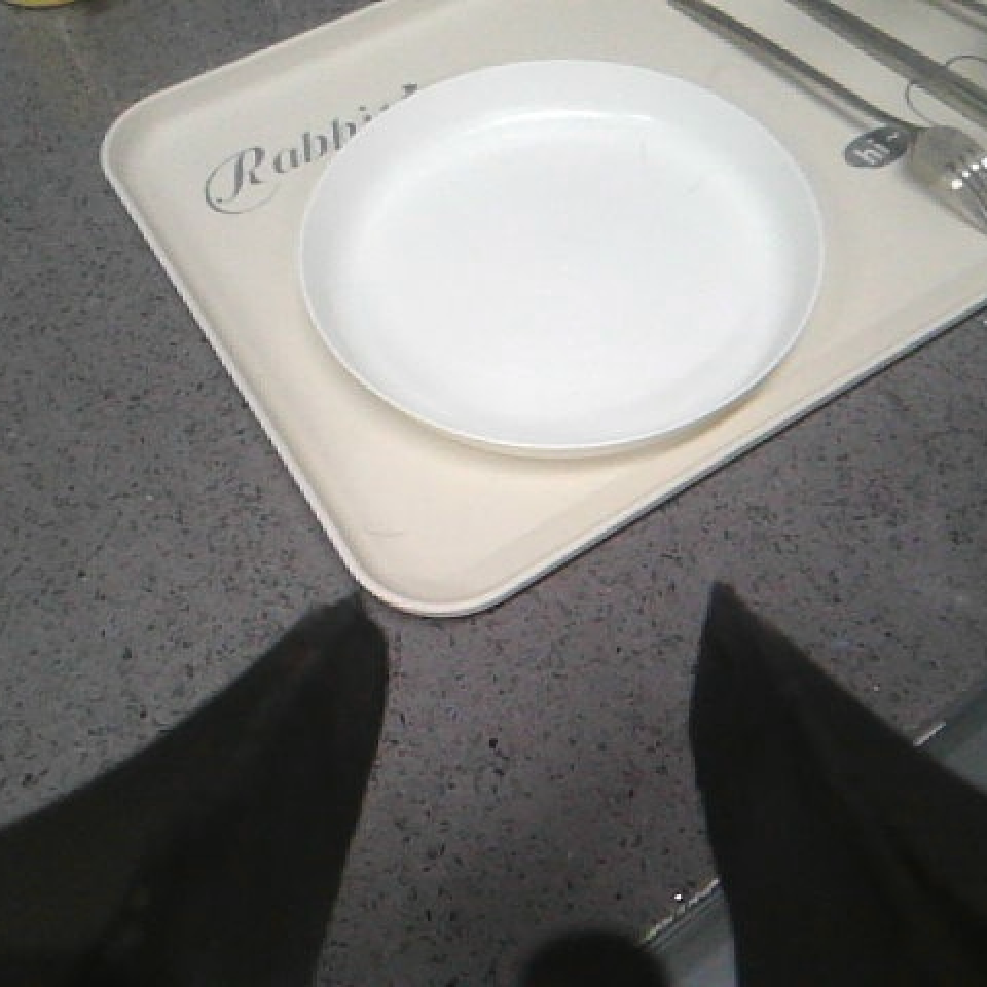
object width the plate at pixel (560,258) ... 182 mm
far object the tray at pixel (441,525) vs the plate at pixel (560,258) ... the plate
measured depth of the fork at pixel (953,165) ... 382 mm
